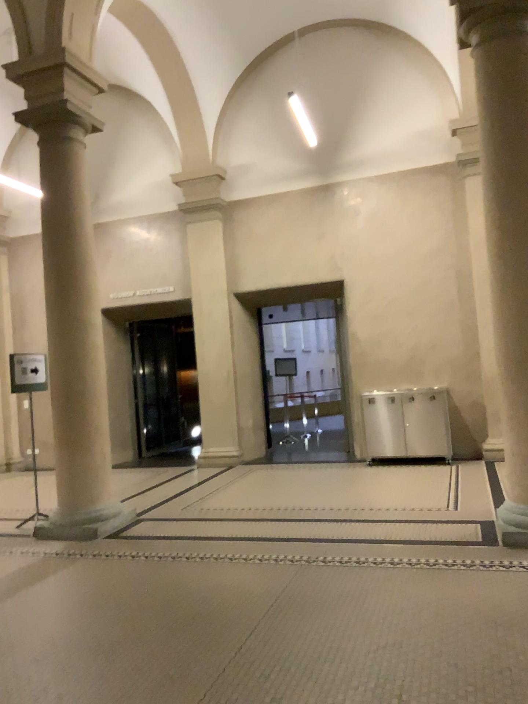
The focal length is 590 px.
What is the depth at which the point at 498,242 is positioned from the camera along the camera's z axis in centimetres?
467

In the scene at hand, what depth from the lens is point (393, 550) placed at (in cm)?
443

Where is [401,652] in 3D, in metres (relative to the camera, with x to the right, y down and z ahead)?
(0.69, 1.53, 2.92)

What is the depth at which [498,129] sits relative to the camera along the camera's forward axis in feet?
15.2

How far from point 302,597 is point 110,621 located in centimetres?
118

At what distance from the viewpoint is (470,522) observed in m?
4.79

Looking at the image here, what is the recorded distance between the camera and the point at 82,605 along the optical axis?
3854 mm

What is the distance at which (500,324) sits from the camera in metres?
4.81

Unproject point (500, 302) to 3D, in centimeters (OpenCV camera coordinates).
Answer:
(192, -34, 476)

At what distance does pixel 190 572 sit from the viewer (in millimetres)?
4328

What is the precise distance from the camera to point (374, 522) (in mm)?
4984

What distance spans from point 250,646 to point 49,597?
1689mm

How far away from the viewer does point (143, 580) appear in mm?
4230

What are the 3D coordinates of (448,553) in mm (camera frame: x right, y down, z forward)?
(1356, 1525, 4305)

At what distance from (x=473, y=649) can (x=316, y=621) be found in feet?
2.77
